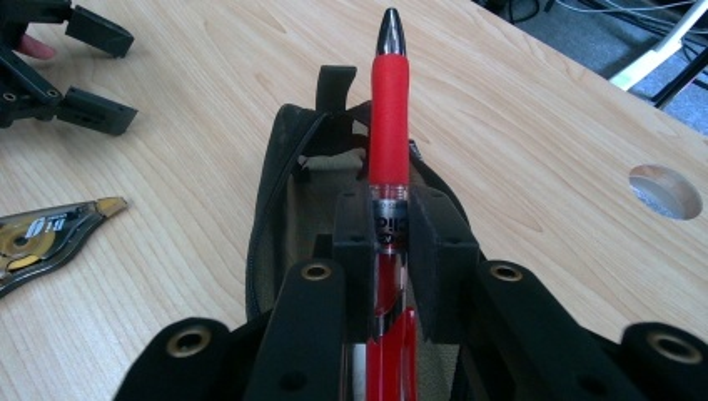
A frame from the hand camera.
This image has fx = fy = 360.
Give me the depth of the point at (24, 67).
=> 20.7 cm
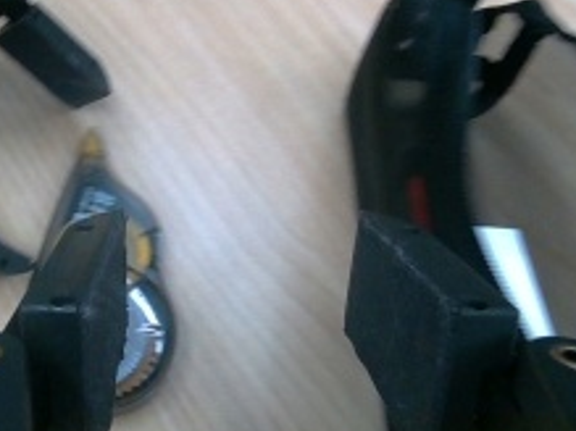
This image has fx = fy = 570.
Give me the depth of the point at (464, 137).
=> 15.1 cm
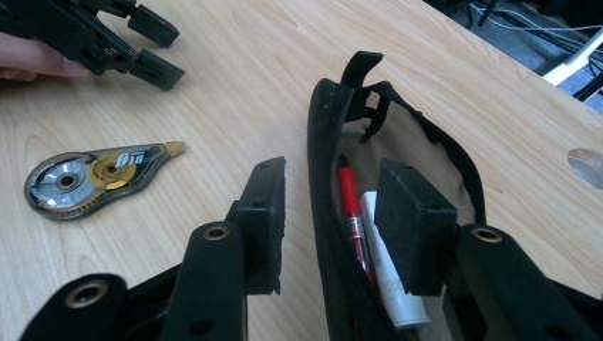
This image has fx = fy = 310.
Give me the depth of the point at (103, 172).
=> 21.2 cm
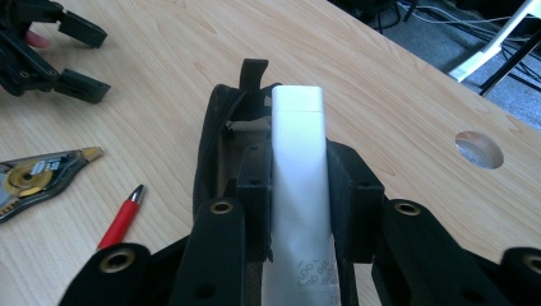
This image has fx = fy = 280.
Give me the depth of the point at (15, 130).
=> 24.6 cm
